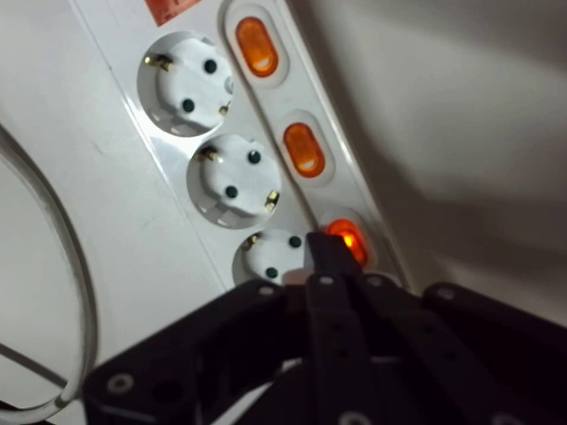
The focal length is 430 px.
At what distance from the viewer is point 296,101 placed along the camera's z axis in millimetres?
171

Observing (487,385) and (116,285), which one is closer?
(487,385)

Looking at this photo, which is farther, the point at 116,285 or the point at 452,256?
the point at 116,285

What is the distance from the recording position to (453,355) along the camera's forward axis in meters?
0.09

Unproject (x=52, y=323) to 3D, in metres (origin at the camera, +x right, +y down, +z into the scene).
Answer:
(-0.141, 0.068, 0.254)

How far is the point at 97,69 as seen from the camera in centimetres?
20.7

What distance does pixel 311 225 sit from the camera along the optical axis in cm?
18.4

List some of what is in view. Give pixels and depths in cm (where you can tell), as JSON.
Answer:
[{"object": "switches", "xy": [305, 149], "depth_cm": 17.4}, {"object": "lowest visible switch", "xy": [353, 239]}]

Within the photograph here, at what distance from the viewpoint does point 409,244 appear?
210 mm

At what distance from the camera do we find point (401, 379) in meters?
0.09

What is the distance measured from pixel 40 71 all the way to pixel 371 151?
0.17 metres

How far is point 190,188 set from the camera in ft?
0.61

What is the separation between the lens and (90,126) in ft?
0.71

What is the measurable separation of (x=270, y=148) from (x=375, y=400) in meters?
0.12

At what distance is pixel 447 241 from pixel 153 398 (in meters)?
0.16

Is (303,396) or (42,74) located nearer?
(303,396)

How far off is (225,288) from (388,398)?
11.9 cm

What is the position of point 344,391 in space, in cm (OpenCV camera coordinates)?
(1.1, 3.1, 7.7)
